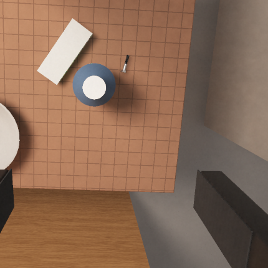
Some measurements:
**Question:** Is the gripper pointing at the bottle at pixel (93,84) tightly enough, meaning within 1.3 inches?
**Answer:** Yep.

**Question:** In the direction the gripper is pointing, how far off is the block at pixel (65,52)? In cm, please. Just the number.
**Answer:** 36.1

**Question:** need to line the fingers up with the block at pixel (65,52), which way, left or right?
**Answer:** left

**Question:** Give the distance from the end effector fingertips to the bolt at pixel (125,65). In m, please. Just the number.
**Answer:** 0.379

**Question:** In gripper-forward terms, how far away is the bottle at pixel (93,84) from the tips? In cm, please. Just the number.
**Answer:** 24.8

